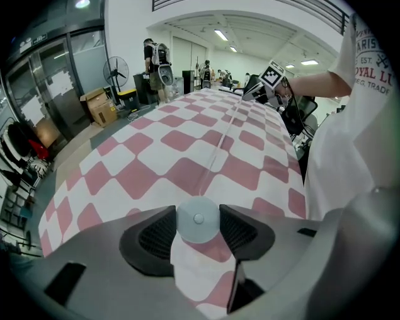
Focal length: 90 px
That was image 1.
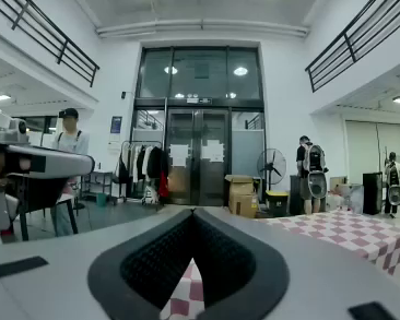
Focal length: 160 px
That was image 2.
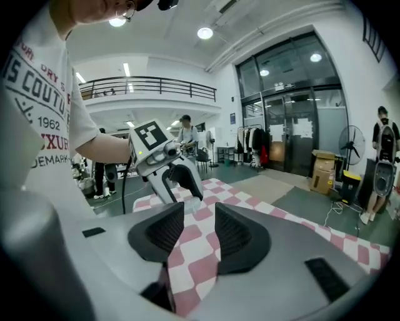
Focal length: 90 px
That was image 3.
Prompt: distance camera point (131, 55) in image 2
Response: 152.7 inches

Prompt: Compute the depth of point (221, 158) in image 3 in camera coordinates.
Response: 176.7 inches

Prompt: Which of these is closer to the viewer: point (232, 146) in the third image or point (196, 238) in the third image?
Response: point (196, 238) in the third image

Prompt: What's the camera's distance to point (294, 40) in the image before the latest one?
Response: 144.5 inches

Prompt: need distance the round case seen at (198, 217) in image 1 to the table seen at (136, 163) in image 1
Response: 7.1 inches

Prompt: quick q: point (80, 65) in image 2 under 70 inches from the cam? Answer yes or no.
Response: no

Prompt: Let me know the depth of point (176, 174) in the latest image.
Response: 9.2 inches

